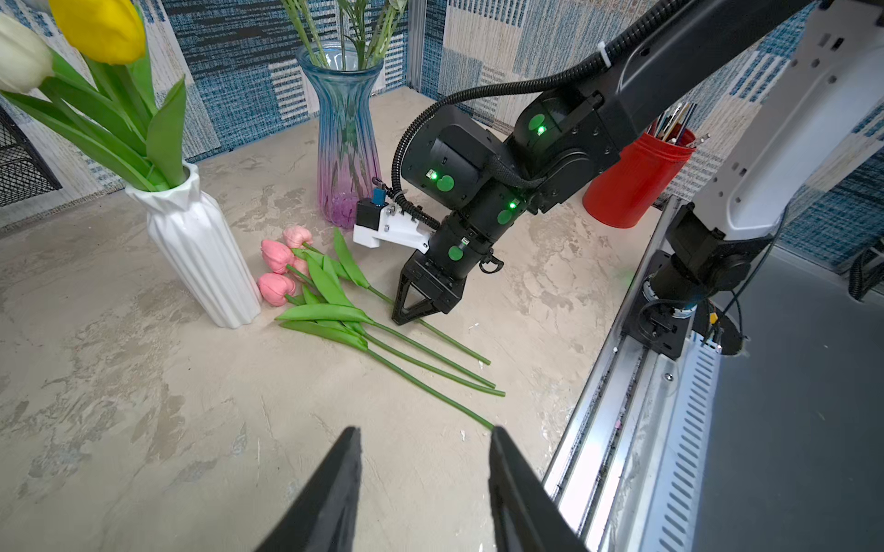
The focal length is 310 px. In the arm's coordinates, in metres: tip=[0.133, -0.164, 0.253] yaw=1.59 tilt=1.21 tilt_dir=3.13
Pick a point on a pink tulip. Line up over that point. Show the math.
Pink tulip: pixel (274, 284)
Where the gripper would land: (405, 526)
Offset right in the picture: about -0.172 m
Offset up in the picture: about 0.218 m
Picture right, in the arm's axes = (cos(yaw), sin(yaw)) = (cos(1.59), sin(1.59)) = (-0.019, 1.000)
Picture up, in the arm's axes = (-sin(yaw), cos(yaw)) = (-1.000, -0.019)
Move = offset right * picture right + offset up * picture up = -0.172 * (-0.019, 1.000) + 0.218 * (-1.000, -0.019) = (-0.215, -0.176) m
Target = tip + move = (0.133, -0.164) + (-0.215, -0.176) = (-0.082, -0.340) m
Distance to move = sqrt((-0.215)^2 + (-0.176)^2) = 0.278 m
Already lined up (within 0.02 m)? 0.278 >= 0.02, so no
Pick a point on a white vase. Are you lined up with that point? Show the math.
White vase: pixel (189, 231)
Where the gripper would land: (405, 526)
Offset right in the picture: about -0.198 m
Offset up in the picture: about 0.176 m
Picture right, in the arm's axes = (cos(yaw), sin(yaw)) = (cos(1.59), sin(1.59)) = (-0.019, 1.000)
Picture up, in the arm's axes = (-sin(yaw), cos(yaw)) = (-1.000, -0.019)
Move = offset right * picture right + offset up * picture up = -0.198 * (-0.019, 1.000) + 0.176 * (-1.000, -0.019) = (-0.172, -0.201) m
Target = tip + move = (0.133, -0.164) + (-0.172, -0.201) = (-0.039, -0.365) m
Distance to move = sqrt((-0.172)^2 + (-0.201)^2) = 0.265 m
Lined up (within 0.02 m)? 0.265 >= 0.02, so no
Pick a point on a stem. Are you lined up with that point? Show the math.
Stem: pixel (369, 353)
Where the gripper would land: (405, 526)
Offset right in the picture: about -0.048 m
Offset up in the picture: about 0.152 m
Picture right, in the arm's axes = (cos(yaw), sin(yaw)) = (cos(1.59), sin(1.59)) = (-0.019, 1.000)
Picture up, in the arm's axes = (-sin(yaw), cos(yaw)) = (-1.000, -0.019)
Move = offset right * picture right + offset up * picture up = -0.048 * (-0.019, 1.000) + 0.152 * (-1.000, -0.019) = (-0.151, -0.051) m
Target = tip + move = (0.133, -0.164) + (-0.151, -0.051) = (-0.018, -0.215) m
Distance to move = sqrt((-0.151)^2 + (-0.051)^2) = 0.159 m
Lined up (within 0.02 m)? 0.159 >= 0.02, so no
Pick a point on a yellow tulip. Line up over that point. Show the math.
Yellow tulip: pixel (102, 29)
Where the gripper would land: (405, 526)
Offset right in the picture: about -0.156 m
Offset up in the picture: about 0.148 m
Picture right, in the arm's axes = (cos(yaw), sin(yaw)) = (cos(1.59), sin(1.59)) = (-0.019, 1.000)
Picture up, in the arm's axes = (-sin(yaw), cos(yaw)) = (-1.000, -0.019)
Move = offset right * picture right + offset up * picture up = -0.156 * (-0.019, 1.000) + 0.148 * (-1.000, -0.019) = (-0.145, -0.159) m
Target = tip + move = (0.133, -0.164) + (-0.145, -0.159) = (-0.012, -0.323) m
Distance to move = sqrt((-0.145)^2 + (-0.159)^2) = 0.215 m
Already lined up (within 0.02 m)? 0.215 >= 0.02, so no
